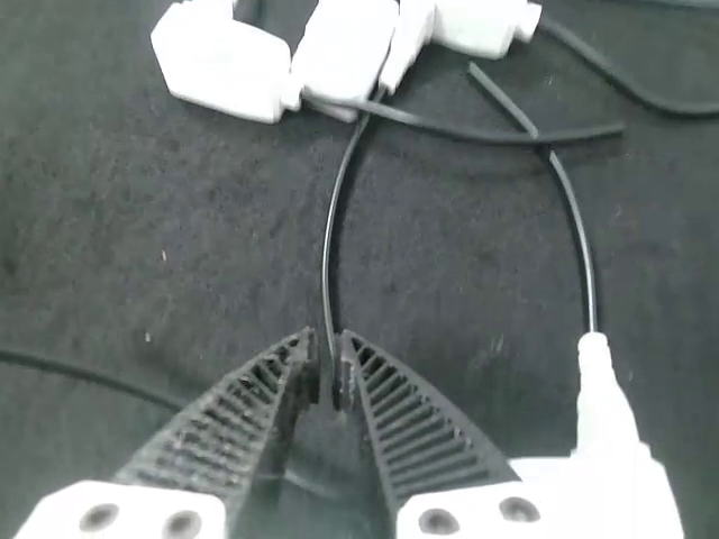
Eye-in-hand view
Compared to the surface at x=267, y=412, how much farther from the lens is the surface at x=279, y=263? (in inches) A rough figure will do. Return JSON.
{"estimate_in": 3}

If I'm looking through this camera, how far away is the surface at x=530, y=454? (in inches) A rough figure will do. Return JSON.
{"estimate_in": 6}

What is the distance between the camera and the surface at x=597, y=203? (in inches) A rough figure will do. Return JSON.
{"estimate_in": 7}

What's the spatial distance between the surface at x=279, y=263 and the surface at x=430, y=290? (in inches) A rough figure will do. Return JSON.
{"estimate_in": 2}

